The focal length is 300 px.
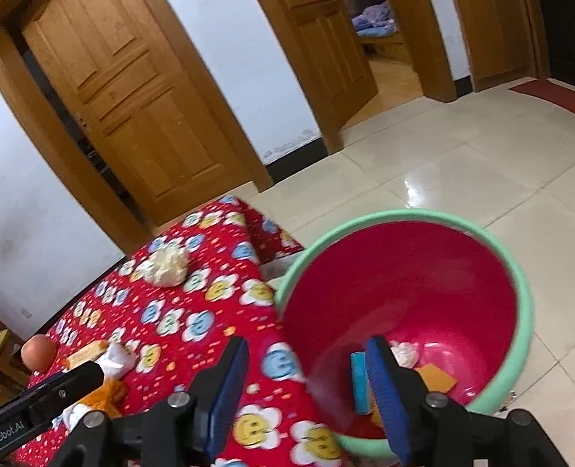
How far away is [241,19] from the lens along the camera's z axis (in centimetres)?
116.2

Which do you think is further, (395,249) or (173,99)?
(173,99)

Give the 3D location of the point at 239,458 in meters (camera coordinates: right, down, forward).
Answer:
(-0.037, 0.157, 0.168)

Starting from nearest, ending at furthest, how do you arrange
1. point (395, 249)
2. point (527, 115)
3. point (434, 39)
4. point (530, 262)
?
1. point (395, 249)
2. point (530, 262)
3. point (527, 115)
4. point (434, 39)

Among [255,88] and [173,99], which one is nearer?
[255,88]

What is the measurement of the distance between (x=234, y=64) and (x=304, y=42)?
449 millimetres

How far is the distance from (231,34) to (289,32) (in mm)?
279

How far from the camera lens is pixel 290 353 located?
0.748 feet

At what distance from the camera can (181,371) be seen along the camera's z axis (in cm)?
25.2

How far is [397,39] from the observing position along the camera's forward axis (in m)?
2.55

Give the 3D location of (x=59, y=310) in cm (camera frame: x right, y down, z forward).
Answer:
(-169.0, 50.1, 170.2)

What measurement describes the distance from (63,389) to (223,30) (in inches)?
58.91

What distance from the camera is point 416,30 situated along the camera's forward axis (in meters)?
1.49

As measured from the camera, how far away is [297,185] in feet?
5.16

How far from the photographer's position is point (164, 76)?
4.603 ft

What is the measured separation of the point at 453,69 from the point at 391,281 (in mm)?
1870

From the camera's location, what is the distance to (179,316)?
312 mm

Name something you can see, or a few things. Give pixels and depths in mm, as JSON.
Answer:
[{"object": "paper wad", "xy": [404, 354], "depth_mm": 396}]
